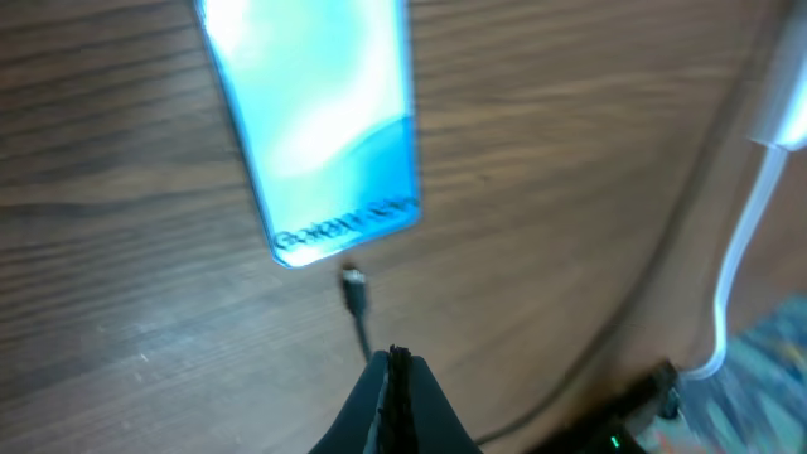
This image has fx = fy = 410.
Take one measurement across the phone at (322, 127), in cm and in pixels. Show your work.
True size ≈ 7.4 cm
Edges: (238, 134), (414, 121)
Size in the image = √((414 − 238)² + (134 − 121)²) = 176 px
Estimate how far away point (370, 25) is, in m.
0.156
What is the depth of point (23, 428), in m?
0.167
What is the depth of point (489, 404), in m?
0.342
